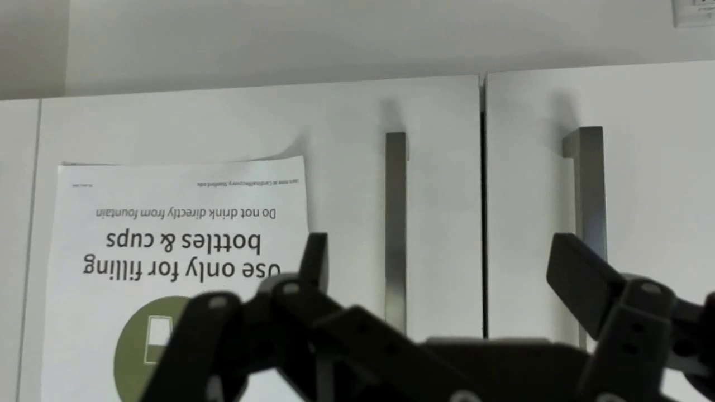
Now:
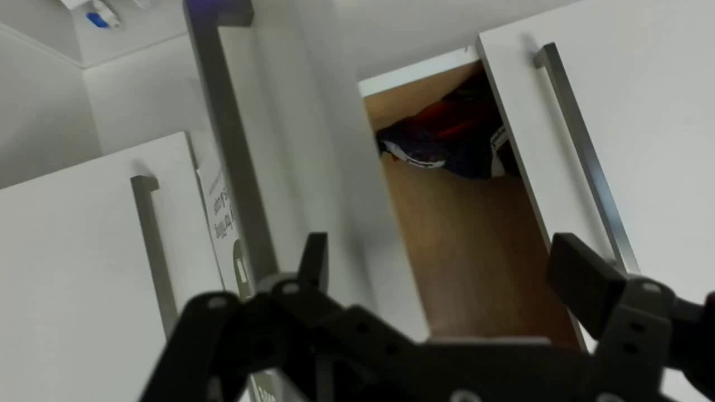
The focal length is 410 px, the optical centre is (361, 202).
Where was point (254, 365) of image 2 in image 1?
on the gripper
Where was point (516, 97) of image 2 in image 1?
[513, 194]
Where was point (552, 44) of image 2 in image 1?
[597, 129]
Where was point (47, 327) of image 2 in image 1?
out of view
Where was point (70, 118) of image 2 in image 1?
[35, 36]
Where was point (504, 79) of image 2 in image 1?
[504, 158]
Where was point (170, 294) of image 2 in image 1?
out of view
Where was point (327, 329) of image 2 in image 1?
on the gripper
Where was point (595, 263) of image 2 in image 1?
on the gripper
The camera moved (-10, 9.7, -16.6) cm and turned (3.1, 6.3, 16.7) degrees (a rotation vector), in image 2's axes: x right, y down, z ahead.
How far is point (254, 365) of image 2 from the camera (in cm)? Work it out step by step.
Same point in image 1: it moves with the camera, so can't triangulate
Depth ≈ 11.4 cm
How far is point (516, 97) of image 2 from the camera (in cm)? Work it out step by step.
Same point in image 1: (513, 194)
Lens distortion: small
Without the rotation = (513, 194) rotated by (-3.1, -6.3, -16.7) degrees = (459, 180)
Parallax in y = 180 - 97 = 83 px
Pixels from centre = 180 - 202 = -22 px
Depth = (focal length * move down - pixels from centre * move ahead) / parallax = (410 * 9.7 - (-22) * (-16.6)) / 83 = (3977 - 365.2) / 83 = 3611.8 / 83 = 43.5 cm
